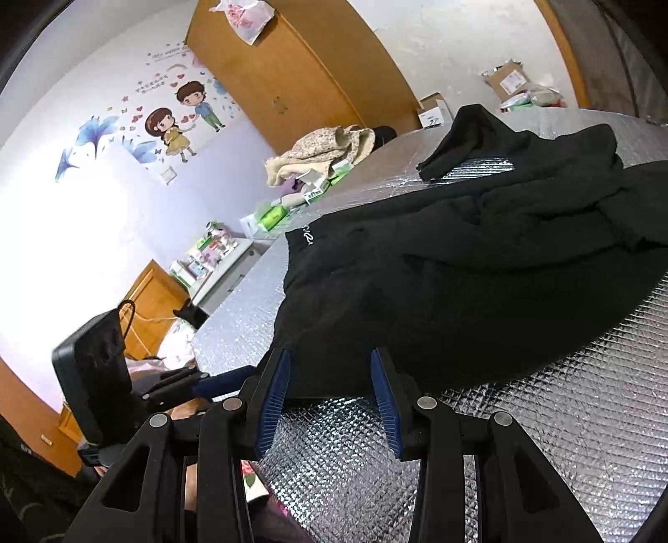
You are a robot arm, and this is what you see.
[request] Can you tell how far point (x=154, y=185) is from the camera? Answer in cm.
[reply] 118.8 cm
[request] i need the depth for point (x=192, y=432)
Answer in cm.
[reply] 6.5 cm
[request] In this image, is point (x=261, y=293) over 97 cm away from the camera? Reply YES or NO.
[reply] NO
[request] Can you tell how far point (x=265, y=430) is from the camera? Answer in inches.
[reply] 3.0 in
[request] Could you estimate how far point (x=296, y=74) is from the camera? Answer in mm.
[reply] 911 mm
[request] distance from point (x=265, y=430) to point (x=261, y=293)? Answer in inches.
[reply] 13.7 in
